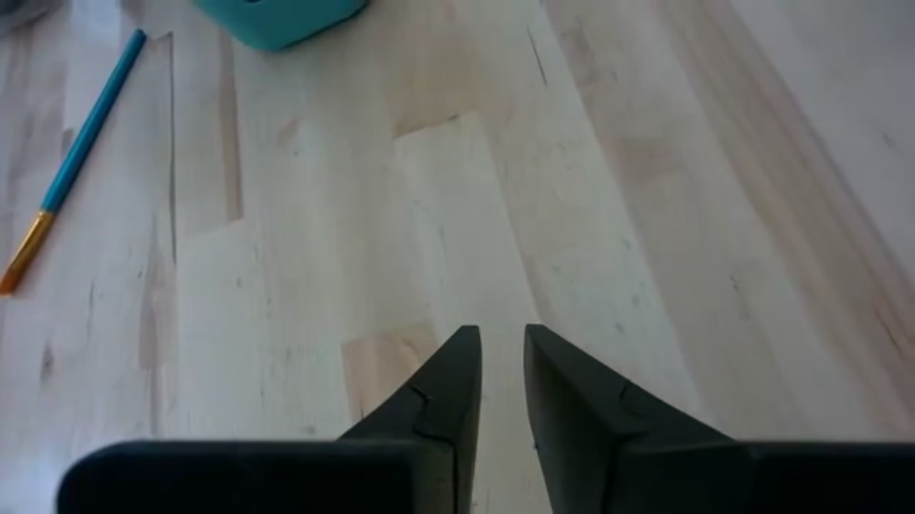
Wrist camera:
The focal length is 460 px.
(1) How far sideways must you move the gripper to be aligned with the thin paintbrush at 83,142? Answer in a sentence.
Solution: Laterally, the thin paintbrush at 83,142 lies away from the gripper tips by 247 mm left.
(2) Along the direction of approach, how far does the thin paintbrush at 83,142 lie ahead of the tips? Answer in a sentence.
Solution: The approach-axis offset between the TCP and the thin paintbrush at 83,142 is 196 mm.
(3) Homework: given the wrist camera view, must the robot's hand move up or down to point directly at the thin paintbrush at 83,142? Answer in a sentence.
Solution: For the jaws to point directly at the thin paintbrush at 83,142, the camera frame direction is up.
